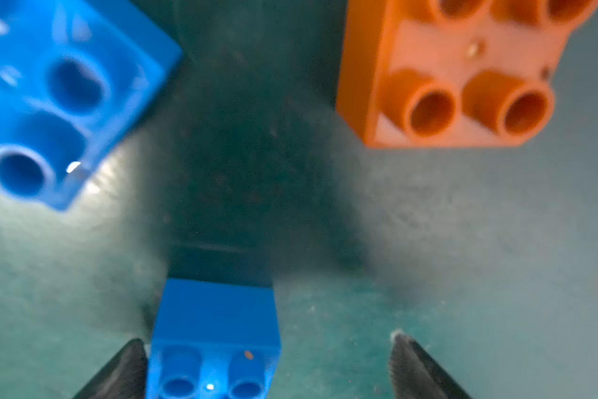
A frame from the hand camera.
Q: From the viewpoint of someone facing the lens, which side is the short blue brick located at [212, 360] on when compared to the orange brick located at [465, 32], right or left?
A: Right.
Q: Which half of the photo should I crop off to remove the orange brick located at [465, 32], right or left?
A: Right.
